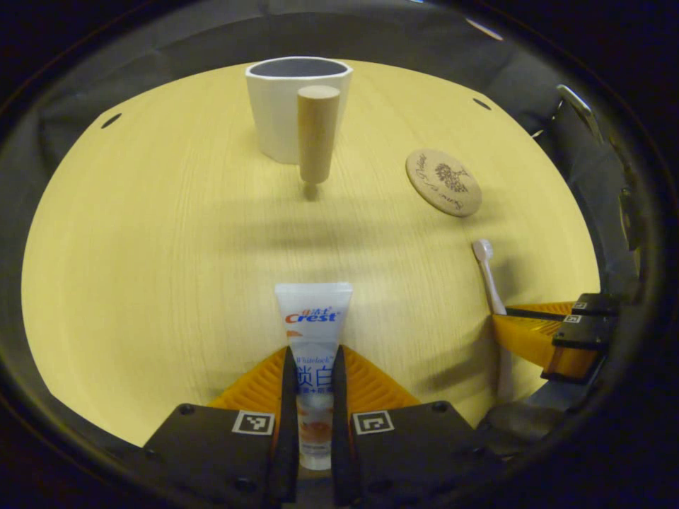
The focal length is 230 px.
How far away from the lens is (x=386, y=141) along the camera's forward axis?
227 millimetres

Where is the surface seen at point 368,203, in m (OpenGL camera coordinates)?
(0.026, 0.050, -0.191)

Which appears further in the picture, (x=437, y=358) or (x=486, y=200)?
(x=486, y=200)

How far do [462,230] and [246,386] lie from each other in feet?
0.739

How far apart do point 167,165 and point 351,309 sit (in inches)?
9.81

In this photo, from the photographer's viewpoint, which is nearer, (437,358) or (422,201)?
(437,358)

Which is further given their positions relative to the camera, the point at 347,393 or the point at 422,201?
the point at 422,201

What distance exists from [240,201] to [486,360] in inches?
11.02

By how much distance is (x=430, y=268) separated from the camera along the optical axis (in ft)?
0.587

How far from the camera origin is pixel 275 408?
0.072 m

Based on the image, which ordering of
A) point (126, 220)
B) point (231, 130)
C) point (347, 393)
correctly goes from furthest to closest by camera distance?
point (231, 130)
point (126, 220)
point (347, 393)

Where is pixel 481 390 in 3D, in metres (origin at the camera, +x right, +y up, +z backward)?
(0.148, -0.149, -0.152)

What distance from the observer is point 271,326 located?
143mm

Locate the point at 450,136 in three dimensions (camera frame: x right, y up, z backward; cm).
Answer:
(16.8, 19.6, -26.1)

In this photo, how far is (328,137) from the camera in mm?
113

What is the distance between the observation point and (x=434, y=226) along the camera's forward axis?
7.67 inches

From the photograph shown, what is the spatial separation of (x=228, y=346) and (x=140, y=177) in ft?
0.745

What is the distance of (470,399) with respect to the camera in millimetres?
147

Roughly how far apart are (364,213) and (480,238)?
0.418 feet

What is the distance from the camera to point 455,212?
0.203 metres

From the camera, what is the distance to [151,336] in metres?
0.120

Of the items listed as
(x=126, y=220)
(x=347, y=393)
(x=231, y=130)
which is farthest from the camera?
(x=231, y=130)

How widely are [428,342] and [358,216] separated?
0.129 metres
